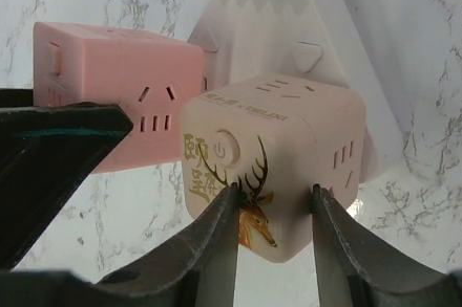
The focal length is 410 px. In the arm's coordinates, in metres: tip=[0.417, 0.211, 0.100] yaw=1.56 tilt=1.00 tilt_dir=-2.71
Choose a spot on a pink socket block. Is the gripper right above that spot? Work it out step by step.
Pink socket block: pixel (144, 71)
Spot straight below the gripper: (276, 197)
Gap right in the image: about -0.064 m
Gap up in the image: about 0.050 m
Image right, in the arm's axes = (cos(yaw), sin(yaw)) = (cos(1.56), sin(1.56)) = (0.011, 1.000)
Image up, in the arm's axes = (-sin(yaw), cos(yaw)) = (-1.000, 0.011)
Move = gap right * image right + gap up * image up = -0.064 * (0.011, 1.000) + 0.050 * (-1.000, 0.011) = (-0.051, -0.063) m
Goal = tip + move = (0.417, 0.211) + (-0.051, -0.063) = (0.366, 0.148) m
Length of the move = sqrt((-0.051)^2 + (-0.063)^2) = 0.081 m
Lined up (within 0.02 m)? 0.081 >= 0.02, so no
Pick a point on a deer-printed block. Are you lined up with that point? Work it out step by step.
Deer-printed block: pixel (277, 134)
Spot straight below the gripper: (276, 197)
Gap right in the image: about 0.010 m
Gap up in the image: about 0.022 m
Image right, in the arm's axes = (cos(yaw), sin(yaw)) = (cos(1.56), sin(1.56)) = (0.011, 1.000)
Image up, in the arm's axes = (-sin(yaw), cos(yaw)) = (-1.000, 0.011)
Move = gap right * image right + gap up * image up = 0.010 * (0.011, 1.000) + 0.022 * (-1.000, 0.011) = (-0.022, 0.010) m
Goal = tip + move = (0.417, 0.211) + (-0.022, 0.010) = (0.395, 0.221) m
Length of the move = sqrt((-0.022)^2 + 0.010^2) = 0.024 m
Lined up (within 0.02 m)? 0.024 >= 0.02, so no
